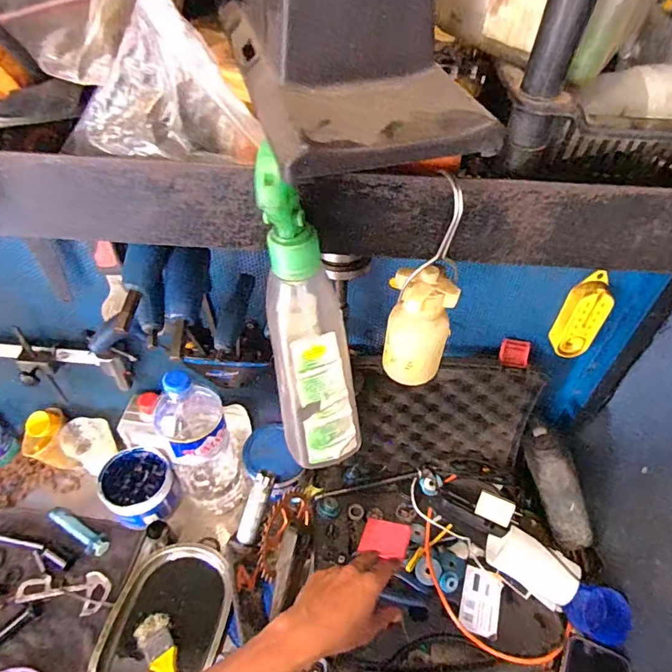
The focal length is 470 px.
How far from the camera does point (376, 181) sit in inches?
9.52

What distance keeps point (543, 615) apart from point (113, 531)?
637 mm

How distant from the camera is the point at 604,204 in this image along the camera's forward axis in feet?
0.791

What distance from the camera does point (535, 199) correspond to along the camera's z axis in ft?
0.791

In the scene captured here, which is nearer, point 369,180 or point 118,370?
point 369,180

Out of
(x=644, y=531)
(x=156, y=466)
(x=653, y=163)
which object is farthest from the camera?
(x=156, y=466)

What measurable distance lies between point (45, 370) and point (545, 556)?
0.737 meters

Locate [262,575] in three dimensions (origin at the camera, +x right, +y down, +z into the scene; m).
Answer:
(-0.101, 0.332, 0.626)

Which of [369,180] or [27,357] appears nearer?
[369,180]

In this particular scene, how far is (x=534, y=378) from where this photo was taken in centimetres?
64.8

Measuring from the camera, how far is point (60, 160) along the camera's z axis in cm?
25.0

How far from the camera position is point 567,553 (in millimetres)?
675

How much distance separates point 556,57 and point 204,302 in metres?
0.327

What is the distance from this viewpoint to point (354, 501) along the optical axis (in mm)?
734

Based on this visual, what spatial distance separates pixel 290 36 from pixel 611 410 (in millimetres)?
643

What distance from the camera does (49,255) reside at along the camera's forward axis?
0.559 m

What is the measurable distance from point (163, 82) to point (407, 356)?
20.2 cm

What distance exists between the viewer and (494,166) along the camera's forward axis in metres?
0.252

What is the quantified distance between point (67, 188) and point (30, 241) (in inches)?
13.70

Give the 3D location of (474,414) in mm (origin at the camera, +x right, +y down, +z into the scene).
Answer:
(211, 120, 695)

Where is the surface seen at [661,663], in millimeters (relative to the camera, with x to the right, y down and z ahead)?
(385, 387, 510)

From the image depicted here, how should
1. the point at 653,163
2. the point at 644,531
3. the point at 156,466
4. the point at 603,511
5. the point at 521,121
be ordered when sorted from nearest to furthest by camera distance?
the point at 521,121 < the point at 653,163 < the point at 644,531 < the point at 603,511 < the point at 156,466

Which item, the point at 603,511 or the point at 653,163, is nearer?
the point at 653,163
